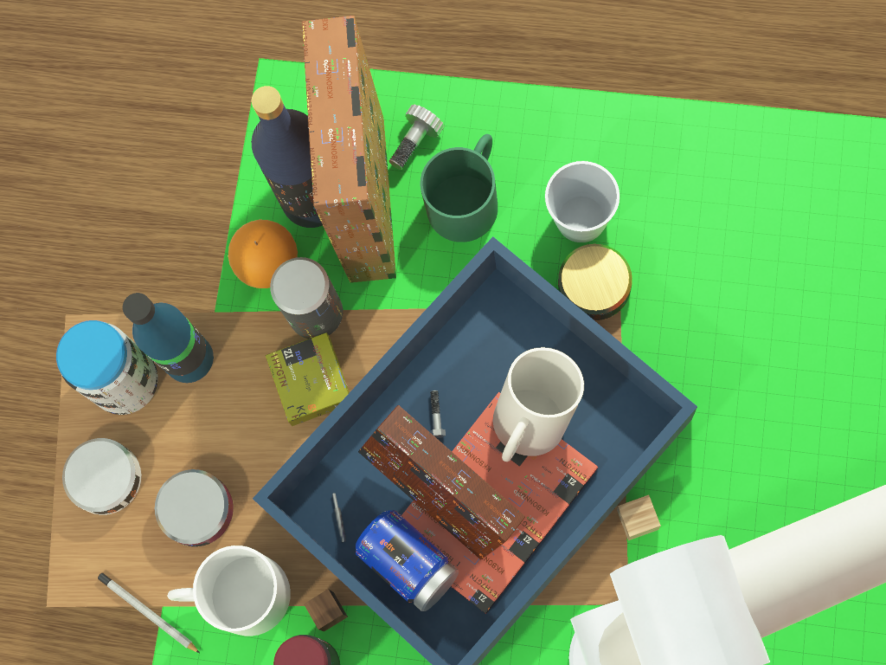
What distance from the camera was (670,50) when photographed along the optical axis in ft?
9.162

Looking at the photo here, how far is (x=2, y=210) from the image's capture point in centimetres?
281.1

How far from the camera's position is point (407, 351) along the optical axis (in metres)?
1.749

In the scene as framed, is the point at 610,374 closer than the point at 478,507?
No

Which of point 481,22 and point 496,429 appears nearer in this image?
point 496,429

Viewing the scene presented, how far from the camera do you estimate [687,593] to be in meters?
1.134

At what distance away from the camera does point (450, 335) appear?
1797mm

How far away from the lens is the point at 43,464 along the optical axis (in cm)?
268.6

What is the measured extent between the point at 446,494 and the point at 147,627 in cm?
113.4

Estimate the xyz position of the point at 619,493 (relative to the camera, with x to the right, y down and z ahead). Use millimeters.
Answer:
(191, 174, 1665)

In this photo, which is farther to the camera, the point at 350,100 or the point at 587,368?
the point at 587,368

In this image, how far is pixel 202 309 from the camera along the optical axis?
273.5 cm

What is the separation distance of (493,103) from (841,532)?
0.834 metres

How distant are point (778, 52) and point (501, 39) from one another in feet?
1.647

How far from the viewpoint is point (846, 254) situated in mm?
1790

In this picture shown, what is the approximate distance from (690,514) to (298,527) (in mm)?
440

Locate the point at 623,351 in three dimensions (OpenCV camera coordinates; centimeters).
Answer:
(20.0, 2.1, 170.4)
